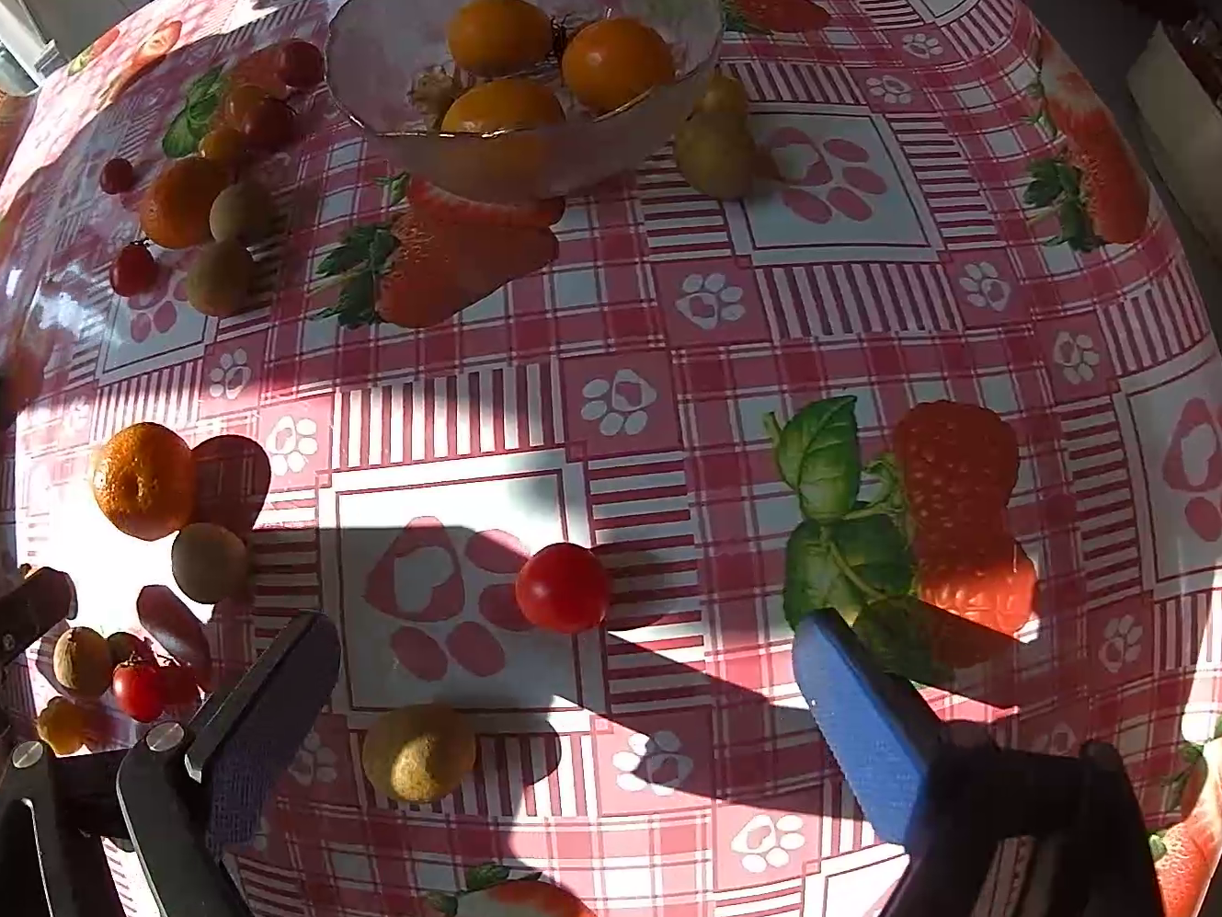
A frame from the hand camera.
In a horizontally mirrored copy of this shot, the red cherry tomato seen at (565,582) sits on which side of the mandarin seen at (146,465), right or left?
Left.
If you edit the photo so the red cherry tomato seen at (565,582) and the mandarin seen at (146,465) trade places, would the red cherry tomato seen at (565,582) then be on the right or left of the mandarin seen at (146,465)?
Left.
